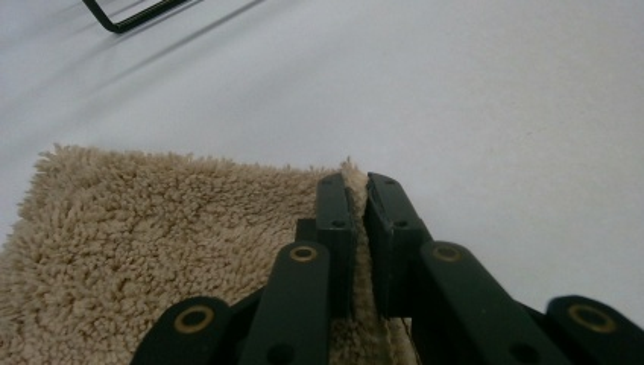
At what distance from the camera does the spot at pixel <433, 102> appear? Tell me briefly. Maybe 5.5 inches.
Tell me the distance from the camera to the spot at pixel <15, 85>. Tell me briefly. Roughly 5.6 inches.
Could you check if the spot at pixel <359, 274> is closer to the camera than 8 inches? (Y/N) Y
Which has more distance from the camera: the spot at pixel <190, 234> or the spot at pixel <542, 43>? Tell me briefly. I'd go with the spot at pixel <542, 43>.
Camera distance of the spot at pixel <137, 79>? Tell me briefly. About 5.7 inches.
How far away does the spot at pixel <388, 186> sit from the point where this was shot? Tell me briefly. 3.6 inches from the camera.
